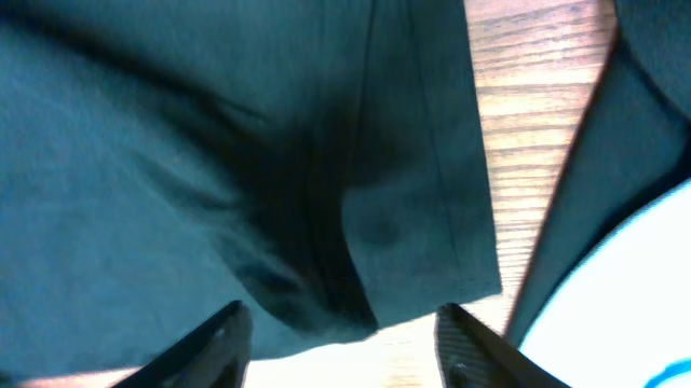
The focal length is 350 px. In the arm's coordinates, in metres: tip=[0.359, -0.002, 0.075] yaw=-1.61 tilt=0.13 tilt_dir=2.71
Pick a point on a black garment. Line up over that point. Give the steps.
Black garment: pixel (629, 156)
Where the gripper would land: (351, 178)
Error right in the image ≈ 0.111 m
Error up in the image ≈ 0.018 m
Image right, in the arm's axes = (cos(yaw), sin(yaw)) = (cos(-1.61), sin(-1.61)) = (-0.039, -0.999)
Image up, in the arm's axes = (-sin(yaw), cos(yaw)) = (0.999, -0.039)
Move = error right · image right + error up · image up = 0.111 · (-0.039, -0.999) + 0.018 · (0.999, -0.039) = (0.014, -0.112) m
Target = tip + move = (0.359, -0.002) + (0.014, -0.112) = (0.373, -0.114) m
Length of the move = √(0.014² + (-0.112)²) = 0.113 m
Lined up before moving (within 0.02 m)? 0.113 ≥ 0.02, so no
